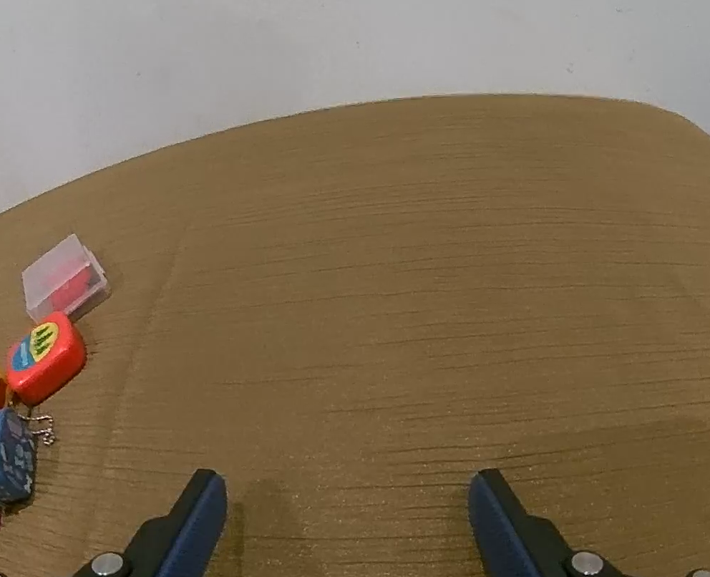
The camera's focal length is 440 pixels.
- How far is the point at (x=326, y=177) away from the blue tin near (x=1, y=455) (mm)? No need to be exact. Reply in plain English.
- distance from the point at (x=326, y=177) to the blue tin near (x=1, y=455) is roughly 238 mm
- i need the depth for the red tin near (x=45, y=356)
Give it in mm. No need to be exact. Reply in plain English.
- Judging by eye, the red tin near (x=45, y=356) is 169 mm from the camera.
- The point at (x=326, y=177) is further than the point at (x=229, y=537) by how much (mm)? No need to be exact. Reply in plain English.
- The distance from the camera to the point at (x=326, y=177) exceeds that to the point at (x=229, y=537) by 162 mm.
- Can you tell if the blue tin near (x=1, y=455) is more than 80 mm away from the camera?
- Yes.
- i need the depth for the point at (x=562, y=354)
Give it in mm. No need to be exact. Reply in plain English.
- The point at (x=562, y=354) appears at a camera distance of 151 mm.
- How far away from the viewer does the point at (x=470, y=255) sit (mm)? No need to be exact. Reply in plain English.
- The distance from the camera to the point at (x=470, y=255) is 200 mm.
